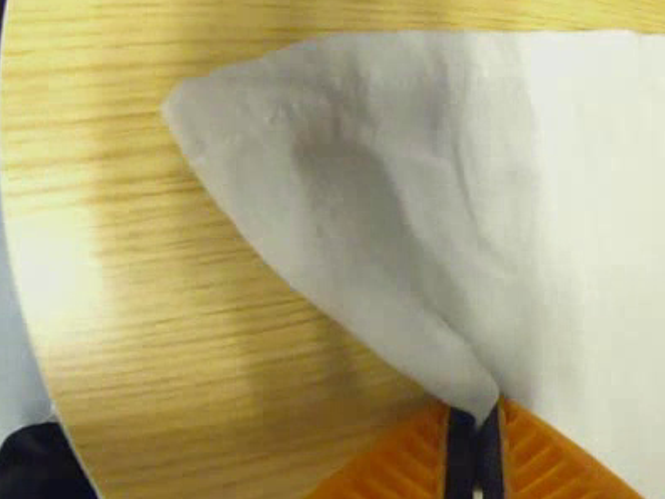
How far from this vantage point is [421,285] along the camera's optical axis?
140mm

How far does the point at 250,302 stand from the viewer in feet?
0.433

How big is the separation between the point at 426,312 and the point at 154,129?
0.283 ft

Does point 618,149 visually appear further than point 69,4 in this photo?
Yes

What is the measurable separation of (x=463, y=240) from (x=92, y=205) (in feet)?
0.315

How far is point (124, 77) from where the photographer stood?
117 millimetres

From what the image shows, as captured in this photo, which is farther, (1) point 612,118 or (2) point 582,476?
(1) point 612,118

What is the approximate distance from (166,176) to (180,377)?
54 millimetres

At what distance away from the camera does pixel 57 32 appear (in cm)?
11.0

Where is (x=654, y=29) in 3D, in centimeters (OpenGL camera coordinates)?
(13.1, 10.5, -17.6)

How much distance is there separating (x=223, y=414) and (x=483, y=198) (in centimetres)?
9.6

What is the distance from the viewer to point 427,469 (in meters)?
0.106

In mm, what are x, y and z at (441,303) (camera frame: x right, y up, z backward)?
(29, -17, -141)

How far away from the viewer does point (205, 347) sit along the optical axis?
0.129 meters

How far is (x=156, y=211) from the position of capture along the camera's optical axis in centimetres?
12.3

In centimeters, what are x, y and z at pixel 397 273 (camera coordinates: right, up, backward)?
(1.7, -0.7, -13.8)

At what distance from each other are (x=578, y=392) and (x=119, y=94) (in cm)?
16.9

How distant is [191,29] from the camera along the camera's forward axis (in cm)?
12.2

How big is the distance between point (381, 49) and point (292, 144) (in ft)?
0.124

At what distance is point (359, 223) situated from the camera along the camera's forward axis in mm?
134
